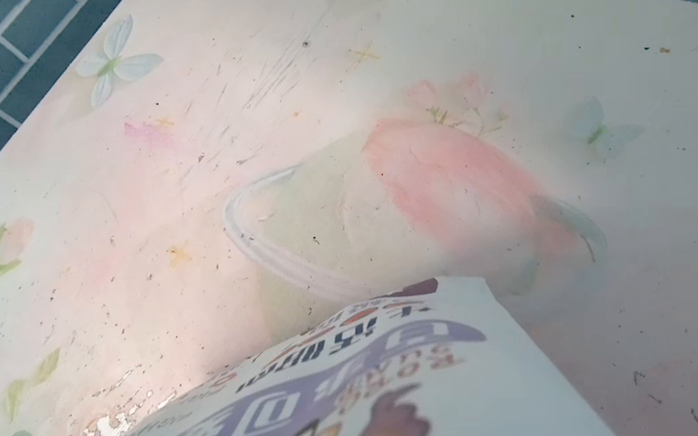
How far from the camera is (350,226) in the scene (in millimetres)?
327

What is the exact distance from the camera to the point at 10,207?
456mm

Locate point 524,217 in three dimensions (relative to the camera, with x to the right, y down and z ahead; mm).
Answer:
(115, 0, 290)

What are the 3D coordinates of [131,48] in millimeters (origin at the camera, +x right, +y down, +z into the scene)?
(-234, -170, 501)

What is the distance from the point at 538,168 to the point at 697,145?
0.304 ft

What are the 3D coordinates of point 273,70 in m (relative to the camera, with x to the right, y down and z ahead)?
(-0.068, -0.124, 0.418)

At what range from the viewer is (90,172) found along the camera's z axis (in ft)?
1.44

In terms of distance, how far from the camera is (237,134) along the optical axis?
15.73 inches

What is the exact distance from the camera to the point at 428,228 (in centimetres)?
30.8

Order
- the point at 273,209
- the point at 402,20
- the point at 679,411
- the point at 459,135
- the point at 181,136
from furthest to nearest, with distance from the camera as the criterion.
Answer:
the point at 181,136 > the point at 402,20 > the point at 273,209 > the point at 459,135 > the point at 679,411

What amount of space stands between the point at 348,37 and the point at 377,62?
4.3cm

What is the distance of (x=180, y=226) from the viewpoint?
0.38 metres

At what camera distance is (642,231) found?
264 mm

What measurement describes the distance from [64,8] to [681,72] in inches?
24.70

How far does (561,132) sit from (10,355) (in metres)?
0.47

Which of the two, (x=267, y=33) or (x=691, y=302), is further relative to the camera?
(x=267, y=33)

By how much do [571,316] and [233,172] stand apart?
274 millimetres

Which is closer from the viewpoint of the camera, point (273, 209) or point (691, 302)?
point (691, 302)

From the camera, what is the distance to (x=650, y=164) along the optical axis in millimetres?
279

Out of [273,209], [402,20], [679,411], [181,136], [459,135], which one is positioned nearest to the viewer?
[679,411]

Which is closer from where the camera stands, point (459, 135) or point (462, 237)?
point (462, 237)

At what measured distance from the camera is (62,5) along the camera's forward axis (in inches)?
21.63

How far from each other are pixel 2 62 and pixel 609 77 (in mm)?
611
